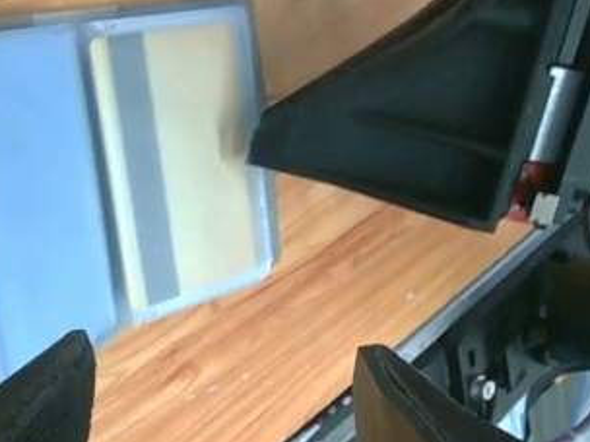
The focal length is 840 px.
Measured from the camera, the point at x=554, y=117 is 252mm away.
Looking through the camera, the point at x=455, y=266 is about 436mm away.
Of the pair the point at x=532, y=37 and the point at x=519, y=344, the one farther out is the point at x=519, y=344.
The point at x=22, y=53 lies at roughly 225mm from the camera.
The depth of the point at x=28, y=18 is 237mm.
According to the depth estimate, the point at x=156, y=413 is 298mm from the camera.
